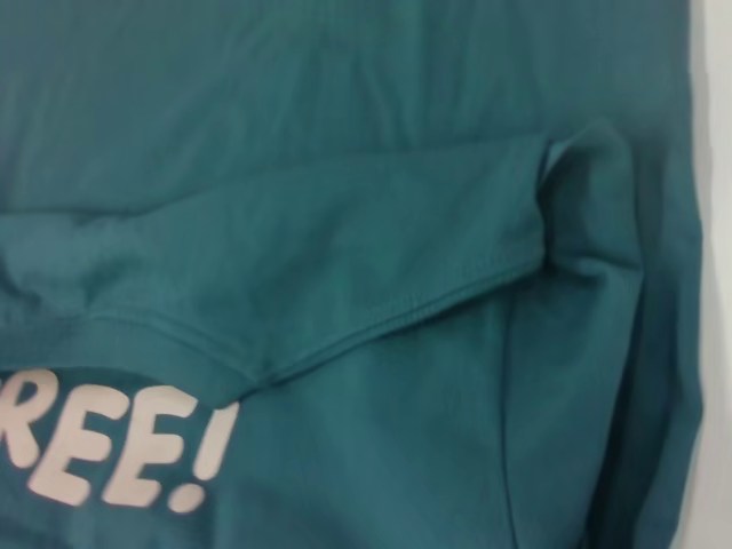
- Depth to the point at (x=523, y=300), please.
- I'd say 26.4 centimeters.
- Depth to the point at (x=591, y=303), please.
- I'd say 25.2 centimeters.
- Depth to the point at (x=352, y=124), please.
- I'd say 31.7 centimeters.
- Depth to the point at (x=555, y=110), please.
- I'd say 28.0 centimeters.
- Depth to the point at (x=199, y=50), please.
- I'd say 37.5 centimeters.
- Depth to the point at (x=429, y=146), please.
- I'd say 29.6 centimeters.
